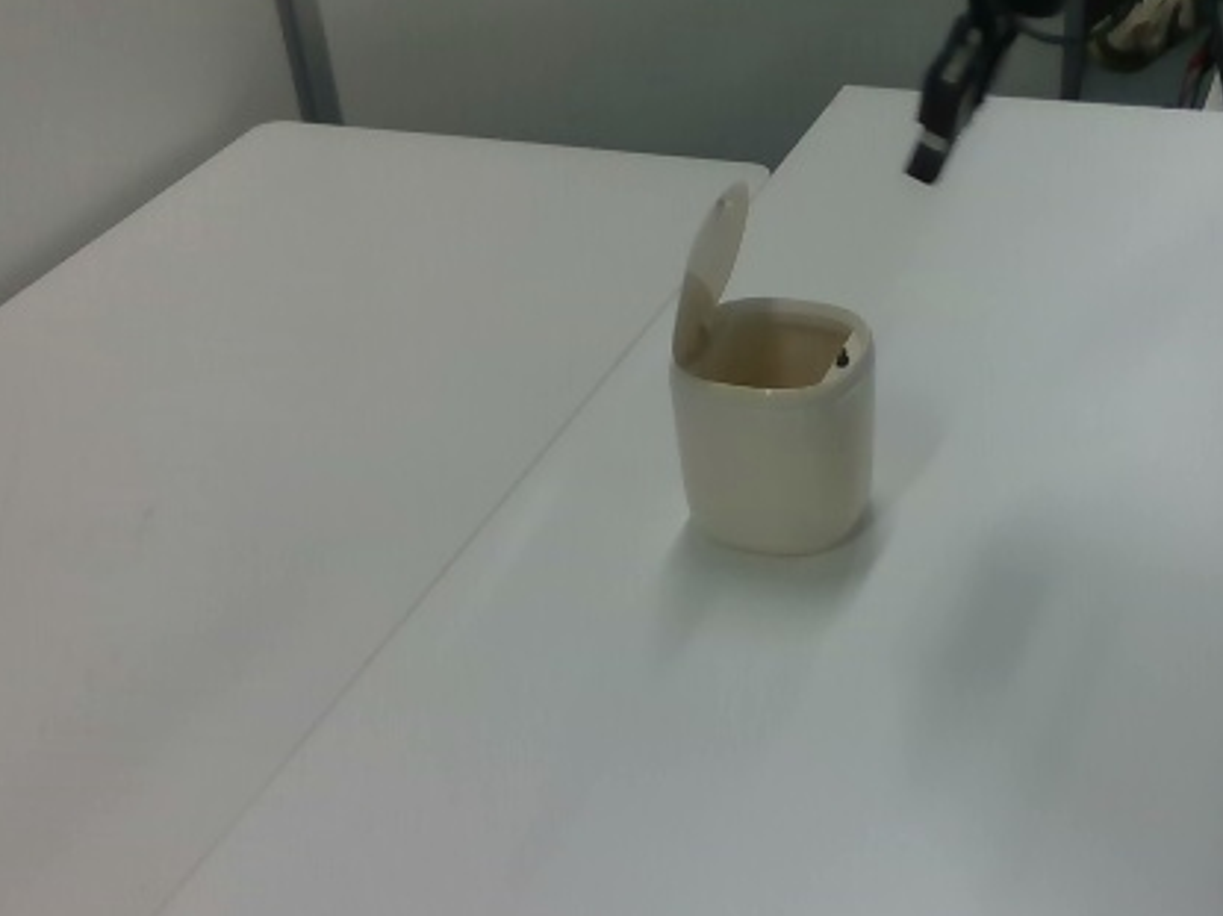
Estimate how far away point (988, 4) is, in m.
1.024
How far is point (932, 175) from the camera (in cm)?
112.6
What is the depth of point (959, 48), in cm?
103.7
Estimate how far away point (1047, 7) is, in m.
1.028
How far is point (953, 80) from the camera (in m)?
1.032
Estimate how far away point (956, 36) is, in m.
1.038
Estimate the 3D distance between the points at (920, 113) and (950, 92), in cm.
4.2
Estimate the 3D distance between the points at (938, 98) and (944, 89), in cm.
1.5
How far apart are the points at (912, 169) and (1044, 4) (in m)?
0.142
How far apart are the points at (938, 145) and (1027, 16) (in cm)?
10.5
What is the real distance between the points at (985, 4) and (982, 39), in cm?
2.0
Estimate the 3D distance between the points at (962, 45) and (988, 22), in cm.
2.0
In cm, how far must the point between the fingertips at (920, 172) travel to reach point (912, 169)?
0.9
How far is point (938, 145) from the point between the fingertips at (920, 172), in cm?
3.2
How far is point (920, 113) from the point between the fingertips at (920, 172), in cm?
6.3
